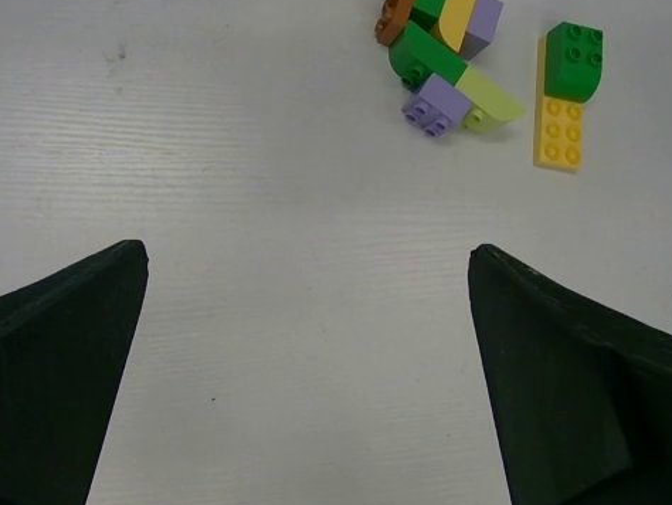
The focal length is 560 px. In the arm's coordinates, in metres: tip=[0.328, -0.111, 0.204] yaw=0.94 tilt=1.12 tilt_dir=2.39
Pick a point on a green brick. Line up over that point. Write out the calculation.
Green brick: at (573, 44)
Where the gripper would land: (239, 287)
Error right in the picture ≈ 0.212 m
Error up in the picture ≈ 0.162 m
Picture right, in the arm's axes = (cos(yaw), sin(yaw)) = (cos(0.94), sin(0.94)) = (0.590, 0.808)
Picture up, in the arm's axes = (-sin(yaw), cos(yaw)) = (-0.808, 0.590)
Move = error right × picture right + error up × picture up = 0.212 × (0.590, 0.808) + 0.162 × (-0.808, 0.590) = (-0.006, 0.267) m
Goal = tip + move = (0.328, -0.111) + (-0.006, 0.267) = (0.322, 0.156) m
Length of the move = √((-0.006)² + 0.267²) = 0.267 m
Lined up before the move (within 0.02 m)? 0.267 ≥ 0.02, so no
